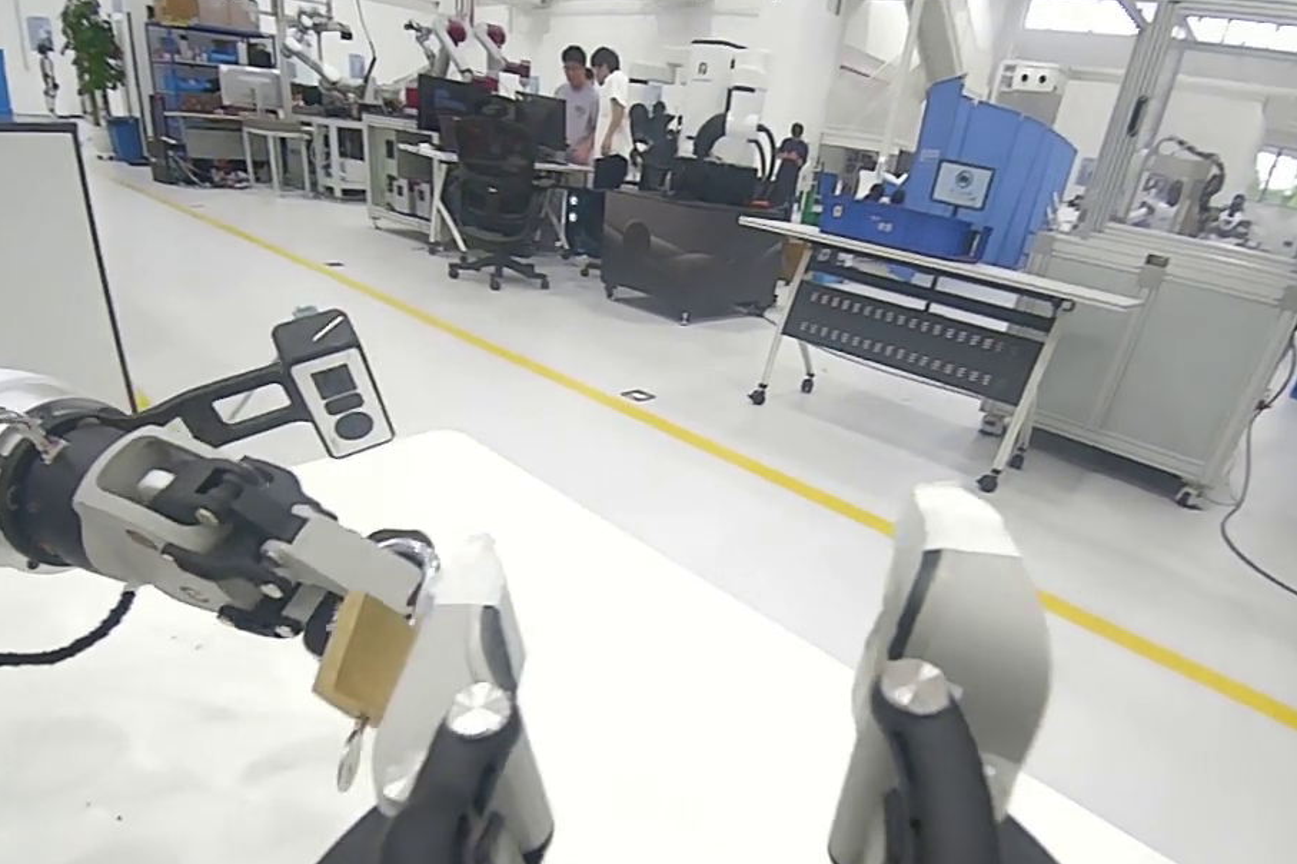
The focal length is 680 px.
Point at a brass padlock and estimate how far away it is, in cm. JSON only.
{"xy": [368, 648], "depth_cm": 23.9}
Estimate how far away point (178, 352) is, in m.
2.756
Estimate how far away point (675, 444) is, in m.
2.678
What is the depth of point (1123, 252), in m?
2.671
